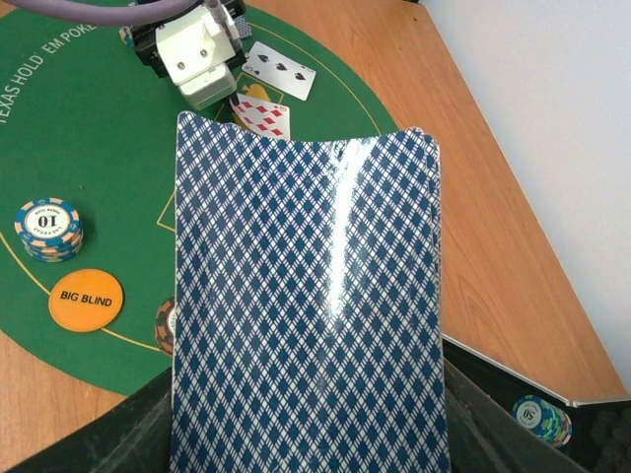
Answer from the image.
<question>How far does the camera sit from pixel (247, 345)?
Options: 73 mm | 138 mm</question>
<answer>73 mm</answer>
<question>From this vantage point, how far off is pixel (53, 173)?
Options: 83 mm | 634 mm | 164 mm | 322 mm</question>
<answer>322 mm</answer>
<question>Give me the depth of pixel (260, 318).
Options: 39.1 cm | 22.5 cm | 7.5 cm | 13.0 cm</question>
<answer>7.5 cm</answer>
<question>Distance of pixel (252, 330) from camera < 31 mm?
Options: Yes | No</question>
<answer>No</answer>
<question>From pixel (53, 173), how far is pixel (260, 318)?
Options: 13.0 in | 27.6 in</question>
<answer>13.0 in</answer>
